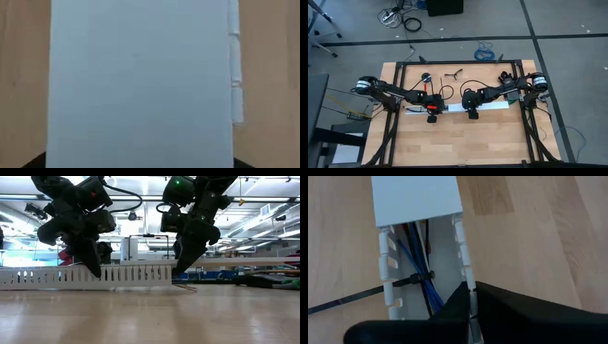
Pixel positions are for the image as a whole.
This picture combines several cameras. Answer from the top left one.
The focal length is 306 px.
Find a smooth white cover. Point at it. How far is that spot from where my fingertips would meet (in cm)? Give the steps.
Where the fingertips would meet: at (135, 161), depth ~ 10.9 cm
Smooth white cover: at (136, 61), depth ~ 8.2 cm
Forward = object depth - fingertip depth = 8.2 - 10.9 = -2.7 cm
Right of the fingertips ~ -0.2 cm
Down from the fingertips ~ -3.1 cm
Straight-line distance = sqrt(forward**2 + right**2 + down**2) = sqrt((-2.7)**2 + (-0.2)**2 + (-3.1)**2) = 4.1 cm
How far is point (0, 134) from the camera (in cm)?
14.7
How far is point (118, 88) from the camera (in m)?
0.081
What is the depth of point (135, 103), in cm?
8.1
